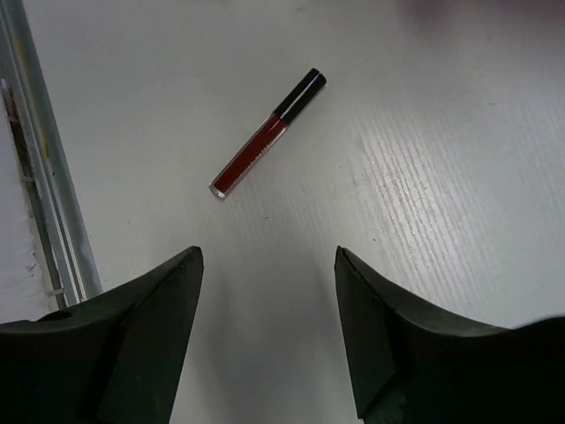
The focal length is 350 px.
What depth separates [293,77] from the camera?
0.747 feet

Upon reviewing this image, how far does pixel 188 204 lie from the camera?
0.786ft

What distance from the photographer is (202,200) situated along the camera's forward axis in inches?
9.36

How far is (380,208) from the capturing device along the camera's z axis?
0.216 metres

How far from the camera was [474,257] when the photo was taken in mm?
205

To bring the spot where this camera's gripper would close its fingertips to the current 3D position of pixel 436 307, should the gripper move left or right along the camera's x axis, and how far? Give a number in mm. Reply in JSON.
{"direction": "right", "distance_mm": 45}

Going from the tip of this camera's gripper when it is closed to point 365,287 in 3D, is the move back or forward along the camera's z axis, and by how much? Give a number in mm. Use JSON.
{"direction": "back", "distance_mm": 50}

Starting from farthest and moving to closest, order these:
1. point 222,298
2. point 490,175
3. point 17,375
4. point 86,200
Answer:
point 86,200
point 222,298
point 490,175
point 17,375

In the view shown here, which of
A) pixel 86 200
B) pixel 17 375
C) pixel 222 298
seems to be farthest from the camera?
pixel 86 200

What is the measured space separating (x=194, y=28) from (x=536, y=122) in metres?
0.228

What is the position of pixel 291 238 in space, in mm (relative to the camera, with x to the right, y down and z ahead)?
(6, 14, 226)

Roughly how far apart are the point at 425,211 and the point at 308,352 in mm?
115

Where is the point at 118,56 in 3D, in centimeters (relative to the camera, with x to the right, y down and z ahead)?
(-12.1, -11.8, 25.2)

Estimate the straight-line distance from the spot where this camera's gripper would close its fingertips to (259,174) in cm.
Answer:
9.3

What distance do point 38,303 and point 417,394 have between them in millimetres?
281

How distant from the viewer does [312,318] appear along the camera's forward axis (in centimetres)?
22.2

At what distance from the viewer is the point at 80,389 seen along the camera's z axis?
0.063 meters

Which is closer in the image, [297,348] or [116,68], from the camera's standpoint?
[297,348]

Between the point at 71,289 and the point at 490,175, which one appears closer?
the point at 490,175

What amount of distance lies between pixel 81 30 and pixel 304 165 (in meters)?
0.201

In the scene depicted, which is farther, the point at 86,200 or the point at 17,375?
the point at 86,200

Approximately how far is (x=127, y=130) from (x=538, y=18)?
273 millimetres

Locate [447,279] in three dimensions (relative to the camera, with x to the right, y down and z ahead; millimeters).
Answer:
(99, 38, 208)

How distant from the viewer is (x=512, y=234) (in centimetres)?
20.2

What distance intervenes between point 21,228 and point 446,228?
0.299m

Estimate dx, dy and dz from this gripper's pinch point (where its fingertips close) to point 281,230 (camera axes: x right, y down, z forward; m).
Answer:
(0.005, -0.008, 0.078)

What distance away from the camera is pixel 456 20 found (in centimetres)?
21.0
